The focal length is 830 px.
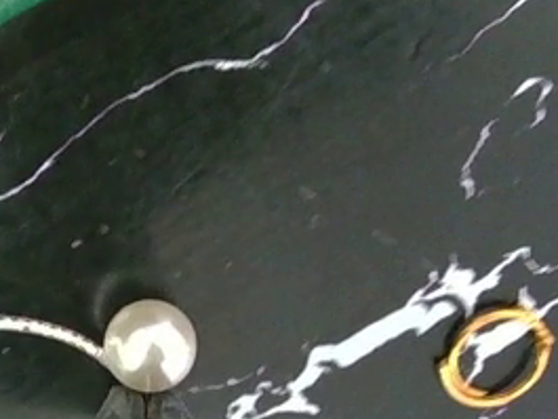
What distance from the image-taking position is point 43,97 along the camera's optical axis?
0.12 meters

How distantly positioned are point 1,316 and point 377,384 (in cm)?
7.4

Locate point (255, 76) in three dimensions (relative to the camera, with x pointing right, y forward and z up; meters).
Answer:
(-0.004, 0.135, 0.021)

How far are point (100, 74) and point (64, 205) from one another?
0.071ft

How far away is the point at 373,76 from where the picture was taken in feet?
0.46

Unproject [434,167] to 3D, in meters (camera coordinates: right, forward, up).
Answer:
(0.027, 0.151, 0.007)

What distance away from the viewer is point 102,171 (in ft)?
0.43

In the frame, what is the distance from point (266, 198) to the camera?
14.2cm

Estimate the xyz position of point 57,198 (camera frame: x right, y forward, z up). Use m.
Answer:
(-0.036, 0.131, 0.002)

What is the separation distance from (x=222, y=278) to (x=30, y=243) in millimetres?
34

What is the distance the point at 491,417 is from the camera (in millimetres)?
175

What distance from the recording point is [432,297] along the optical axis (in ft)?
0.53

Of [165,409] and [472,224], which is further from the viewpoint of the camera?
[472,224]

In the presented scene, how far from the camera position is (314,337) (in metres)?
0.15

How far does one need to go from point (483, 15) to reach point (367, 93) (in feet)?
0.07

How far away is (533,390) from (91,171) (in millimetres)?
103

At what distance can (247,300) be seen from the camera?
148 millimetres

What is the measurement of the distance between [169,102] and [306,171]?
0.03m

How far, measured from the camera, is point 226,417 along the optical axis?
155 millimetres

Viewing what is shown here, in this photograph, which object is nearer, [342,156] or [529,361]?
[342,156]
